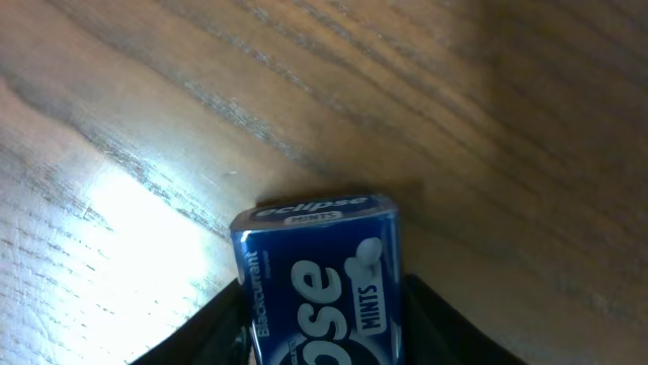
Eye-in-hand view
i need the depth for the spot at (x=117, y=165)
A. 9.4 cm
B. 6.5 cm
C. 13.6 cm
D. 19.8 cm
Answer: A. 9.4 cm
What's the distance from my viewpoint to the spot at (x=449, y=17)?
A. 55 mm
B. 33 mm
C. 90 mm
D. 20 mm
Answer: C. 90 mm
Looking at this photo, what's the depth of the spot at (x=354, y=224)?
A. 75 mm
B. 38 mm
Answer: A. 75 mm
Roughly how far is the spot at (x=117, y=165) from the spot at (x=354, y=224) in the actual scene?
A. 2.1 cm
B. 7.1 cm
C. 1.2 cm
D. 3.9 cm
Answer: B. 7.1 cm
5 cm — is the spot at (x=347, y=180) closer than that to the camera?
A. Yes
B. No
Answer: B. No
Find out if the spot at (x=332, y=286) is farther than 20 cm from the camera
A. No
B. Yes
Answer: A. No
